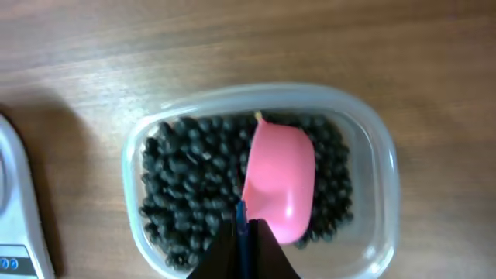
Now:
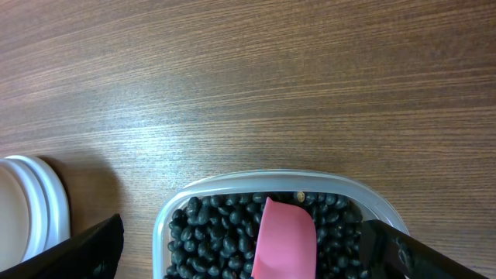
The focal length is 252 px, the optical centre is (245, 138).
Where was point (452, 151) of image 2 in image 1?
[435, 67]
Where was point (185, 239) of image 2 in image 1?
[160, 168]
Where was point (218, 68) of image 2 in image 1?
out of view
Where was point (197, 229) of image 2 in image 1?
[171, 158]
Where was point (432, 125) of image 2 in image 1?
[417, 40]
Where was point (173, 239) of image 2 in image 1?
[146, 170]
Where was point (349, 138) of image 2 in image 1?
[331, 58]
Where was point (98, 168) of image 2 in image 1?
[53, 110]
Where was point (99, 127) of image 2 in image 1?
[46, 61]
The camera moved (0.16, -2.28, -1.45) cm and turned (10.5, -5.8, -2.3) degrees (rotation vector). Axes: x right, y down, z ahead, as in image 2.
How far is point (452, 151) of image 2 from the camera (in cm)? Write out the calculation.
In image 1: (435, 67)
Lens distortion: small
With the camera's turn undone = (435, 67) rotated by (-10.5, 5.8, 2.3) degrees = (473, 119)
Shift in y = 119 - 151 = -32 px
Pixels from centre = 119 - 138 = -19 px
Depth = (focal length * move down - pixels from centre * move ahead) / shift = (252 * (-2.28) - (-19) * (-1.45)) / (-32) = (-574.56 - 27.55) / (-32) = -602.11 / (-32) = 18.8 cm
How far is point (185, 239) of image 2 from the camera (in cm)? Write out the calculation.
In image 1: (160, 168)
Lens distortion: small
With the camera's turn undone = (160, 168) rotated by (-10.5, 5.8, 2.3) degrees = (183, 212)
Shift in y = 212 - 239 = -27 px
Pixels from centre = 212 - 138 = 74 px
Depth = (focal length * move down - pixels from centre * move ahead) / shift = (252 * (-2.28) - 74 * (-1.45)) / (-27) = (-574.56 - (-107.3)) / (-27) = -467.26 / (-27) = 17.3 cm
